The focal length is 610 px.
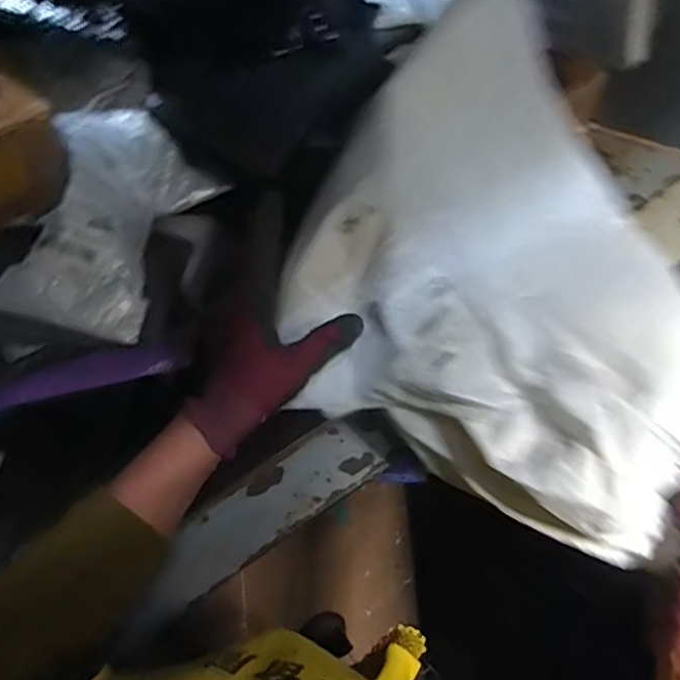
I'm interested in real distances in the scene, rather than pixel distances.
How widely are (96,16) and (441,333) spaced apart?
0.337m

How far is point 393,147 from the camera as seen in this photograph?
429 millimetres

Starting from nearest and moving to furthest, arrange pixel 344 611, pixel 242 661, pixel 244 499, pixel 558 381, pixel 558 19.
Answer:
1. pixel 242 661
2. pixel 558 381
3. pixel 244 499
4. pixel 558 19
5. pixel 344 611

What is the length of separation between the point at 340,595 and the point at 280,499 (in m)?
0.828

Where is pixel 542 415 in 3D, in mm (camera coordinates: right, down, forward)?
(148, 55, 433)

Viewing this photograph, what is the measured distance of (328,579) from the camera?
50.56 inches

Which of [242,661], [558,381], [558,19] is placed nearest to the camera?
[242,661]

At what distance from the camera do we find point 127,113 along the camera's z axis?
56.1 centimetres

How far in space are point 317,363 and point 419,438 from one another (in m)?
0.130

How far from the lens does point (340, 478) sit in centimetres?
55.7

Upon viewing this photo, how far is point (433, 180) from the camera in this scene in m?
0.446

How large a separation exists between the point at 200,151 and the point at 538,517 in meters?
0.463

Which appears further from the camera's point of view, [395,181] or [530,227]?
[530,227]

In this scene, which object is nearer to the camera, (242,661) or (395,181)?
(242,661)

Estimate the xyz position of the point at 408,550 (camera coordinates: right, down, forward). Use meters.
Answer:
(0.147, 0.455, 1.276)

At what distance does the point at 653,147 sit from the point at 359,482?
52.4cm

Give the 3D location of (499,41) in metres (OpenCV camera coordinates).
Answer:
(0.121, -0.224, 0.474)

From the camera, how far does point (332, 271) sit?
1.439 ft

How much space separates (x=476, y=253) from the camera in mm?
463

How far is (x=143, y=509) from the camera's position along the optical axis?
0.417m

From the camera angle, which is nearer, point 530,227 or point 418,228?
point 418,228

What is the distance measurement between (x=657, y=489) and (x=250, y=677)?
304mm

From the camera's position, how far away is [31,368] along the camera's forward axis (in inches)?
19.87
